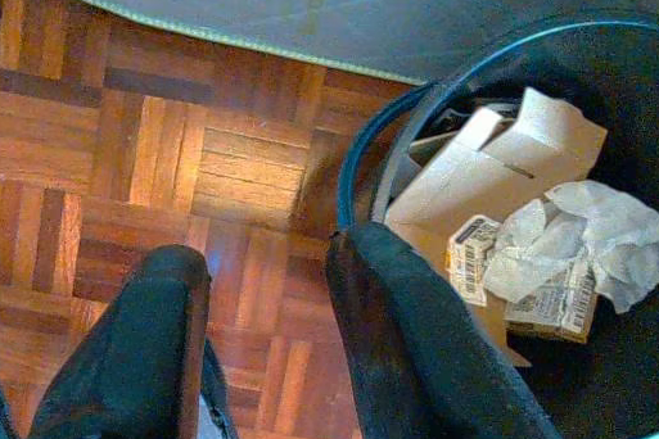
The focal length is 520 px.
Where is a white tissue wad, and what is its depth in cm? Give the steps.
Pixel: (627, 238)
Opposite edges: (591, 181), (649, 292)
Apparent size = sqrt((649 - 591)^2 + (292 - 181)^2) = 125 px
Real size ≈ 10.7 cm
Distance = focal length * real size / apparent size = 520 * 10.7 / 125 = 44.5 cm
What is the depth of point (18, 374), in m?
0.683
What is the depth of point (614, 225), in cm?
44.5
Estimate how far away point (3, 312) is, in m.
0.672
